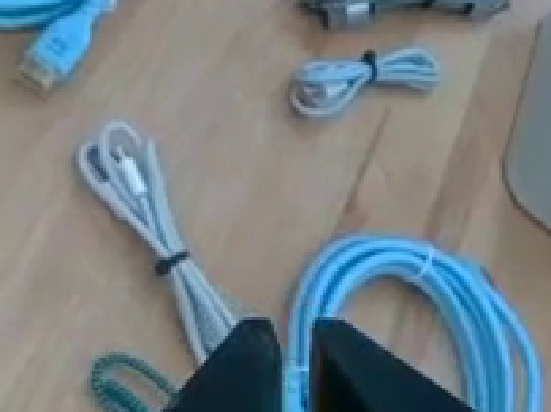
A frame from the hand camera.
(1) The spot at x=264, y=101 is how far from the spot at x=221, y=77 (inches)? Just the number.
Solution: 1.0
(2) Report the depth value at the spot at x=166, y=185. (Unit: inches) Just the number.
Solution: 15.5
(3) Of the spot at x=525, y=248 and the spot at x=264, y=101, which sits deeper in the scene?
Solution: spot at x=525, y=248
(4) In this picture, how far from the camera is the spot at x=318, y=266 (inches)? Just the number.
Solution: 16.1
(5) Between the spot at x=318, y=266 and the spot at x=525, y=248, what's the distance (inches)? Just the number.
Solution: 6.3
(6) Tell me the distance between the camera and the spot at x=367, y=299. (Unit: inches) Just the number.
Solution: 17.1
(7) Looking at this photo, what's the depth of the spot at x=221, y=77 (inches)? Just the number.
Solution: 17.2
